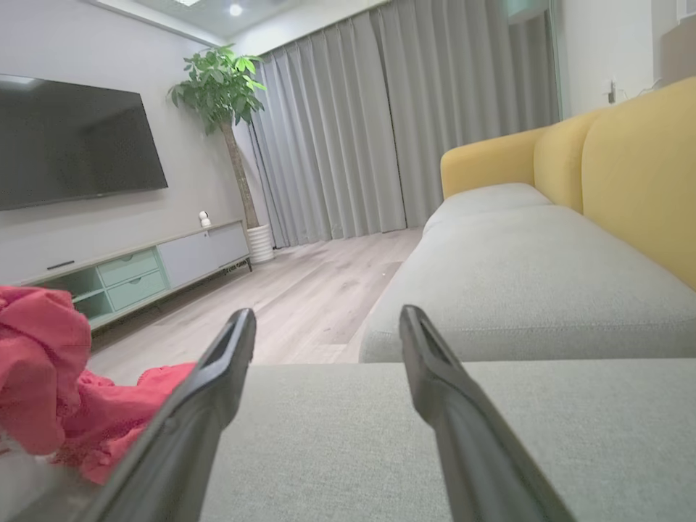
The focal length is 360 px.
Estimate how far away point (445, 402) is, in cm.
7.7
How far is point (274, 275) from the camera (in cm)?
296.4
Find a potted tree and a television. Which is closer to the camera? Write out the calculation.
Potted tree: at (217, 88), depth ≈ 316.0 cm
Television: at (56, 133), depth ≈ 214.2 cm
Compare the depths: 214.2 < 316.0
Closer: television
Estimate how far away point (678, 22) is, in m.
1.192
